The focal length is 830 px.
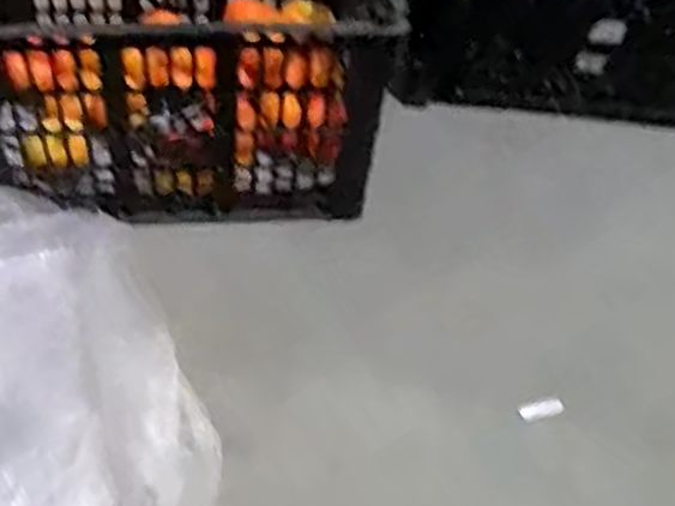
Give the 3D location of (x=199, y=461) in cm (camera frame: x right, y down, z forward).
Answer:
(-13.3, 19.8, 76.7)

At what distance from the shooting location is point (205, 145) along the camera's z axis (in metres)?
0.918

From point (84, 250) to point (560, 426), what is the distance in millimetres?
540

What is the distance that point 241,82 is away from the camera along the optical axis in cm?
86.1

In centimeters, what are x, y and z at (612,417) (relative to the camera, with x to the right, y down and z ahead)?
(26.5, 16.4, 85.8)

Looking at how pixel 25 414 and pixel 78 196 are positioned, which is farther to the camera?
pixel 78 196

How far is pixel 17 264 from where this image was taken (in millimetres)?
889

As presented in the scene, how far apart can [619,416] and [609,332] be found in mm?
95

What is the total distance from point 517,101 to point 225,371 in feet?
1.837

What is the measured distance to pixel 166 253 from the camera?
3.120 feet

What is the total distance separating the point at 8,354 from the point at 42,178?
0.207m

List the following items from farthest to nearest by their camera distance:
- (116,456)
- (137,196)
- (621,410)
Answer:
(137,196) → (621,410) → (116,456)

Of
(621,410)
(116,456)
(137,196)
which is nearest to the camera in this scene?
(116,456)

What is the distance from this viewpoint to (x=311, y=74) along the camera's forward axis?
2.840ft

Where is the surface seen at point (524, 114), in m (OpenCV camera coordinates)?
(0.236, -0.179, 1.126)

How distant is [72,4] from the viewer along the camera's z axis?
106.6cm

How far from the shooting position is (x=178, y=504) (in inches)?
28.71

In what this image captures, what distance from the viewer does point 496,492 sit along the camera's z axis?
2.708 ft

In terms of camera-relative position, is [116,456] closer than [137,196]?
Yes

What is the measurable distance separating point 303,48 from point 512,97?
0.421 metres

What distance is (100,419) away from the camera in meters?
0.800

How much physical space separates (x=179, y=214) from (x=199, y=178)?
0.186 feet

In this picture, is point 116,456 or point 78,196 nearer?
point 116,456
